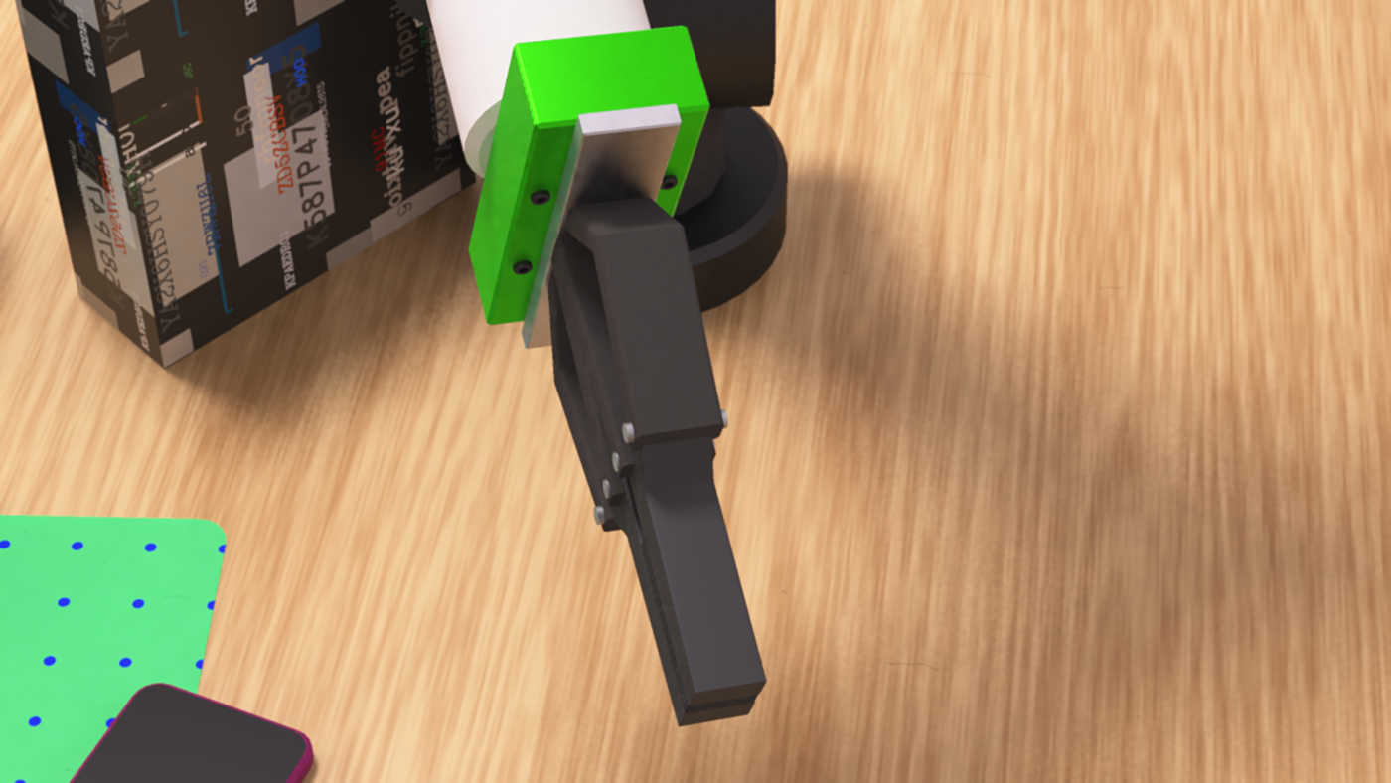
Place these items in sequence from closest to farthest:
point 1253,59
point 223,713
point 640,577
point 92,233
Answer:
1. point 640,577
2. point 223,713
3. point 92,233
4. point 1253,59

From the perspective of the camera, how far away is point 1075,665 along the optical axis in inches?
38.64

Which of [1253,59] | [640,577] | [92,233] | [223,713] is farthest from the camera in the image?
[1253,59]

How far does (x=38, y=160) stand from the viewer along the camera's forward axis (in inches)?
46.14

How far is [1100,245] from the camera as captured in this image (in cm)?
113.5

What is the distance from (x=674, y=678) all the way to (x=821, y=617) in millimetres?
357

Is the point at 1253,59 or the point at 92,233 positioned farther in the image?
the point at 1253,59

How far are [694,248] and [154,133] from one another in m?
0.213

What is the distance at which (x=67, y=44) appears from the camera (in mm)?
992

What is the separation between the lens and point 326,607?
39.36 inches

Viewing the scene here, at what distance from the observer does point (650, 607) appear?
65.6 cm

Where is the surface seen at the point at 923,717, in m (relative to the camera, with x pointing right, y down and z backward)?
(0.079, 0.114, -0.965)

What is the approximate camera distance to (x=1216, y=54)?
122.3cm

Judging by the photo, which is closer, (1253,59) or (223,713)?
(223,713)

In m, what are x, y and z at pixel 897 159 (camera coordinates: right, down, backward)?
(0.086, -0.098, -1.173)

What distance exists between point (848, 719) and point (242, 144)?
1.038ft

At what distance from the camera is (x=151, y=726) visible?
0.951m

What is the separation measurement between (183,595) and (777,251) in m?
0.282

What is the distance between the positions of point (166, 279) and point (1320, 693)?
455 mm

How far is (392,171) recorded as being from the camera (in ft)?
3.671

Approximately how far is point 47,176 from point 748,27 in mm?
330

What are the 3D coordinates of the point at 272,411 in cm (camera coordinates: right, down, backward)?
(-16.3, 0.8, -106.9)

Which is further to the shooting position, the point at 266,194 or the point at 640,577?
the point at 266,194
